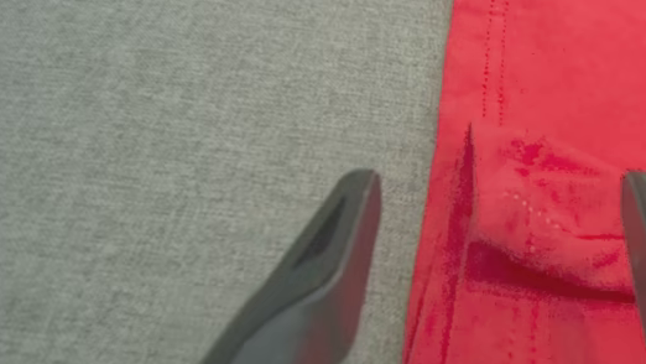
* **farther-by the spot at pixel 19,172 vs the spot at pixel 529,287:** 1.4 in
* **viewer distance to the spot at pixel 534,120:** 6.2 in
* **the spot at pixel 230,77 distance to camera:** 7.0 in
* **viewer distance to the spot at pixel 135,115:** 6.7 in
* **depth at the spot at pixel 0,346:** 5.3 in
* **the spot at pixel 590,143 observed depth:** 6.0 in
